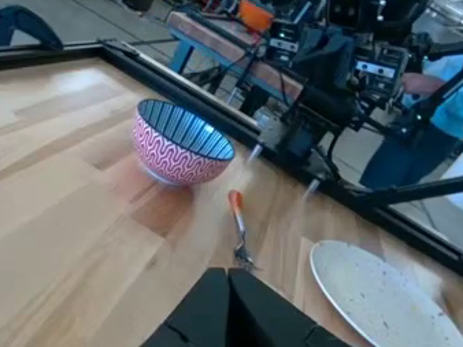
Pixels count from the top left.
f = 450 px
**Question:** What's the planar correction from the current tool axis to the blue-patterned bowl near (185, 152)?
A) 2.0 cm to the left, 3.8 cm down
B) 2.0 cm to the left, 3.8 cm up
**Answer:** A

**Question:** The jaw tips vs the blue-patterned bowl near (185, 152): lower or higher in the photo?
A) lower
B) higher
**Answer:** A

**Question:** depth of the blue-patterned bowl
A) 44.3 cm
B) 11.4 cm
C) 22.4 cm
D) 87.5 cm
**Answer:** A

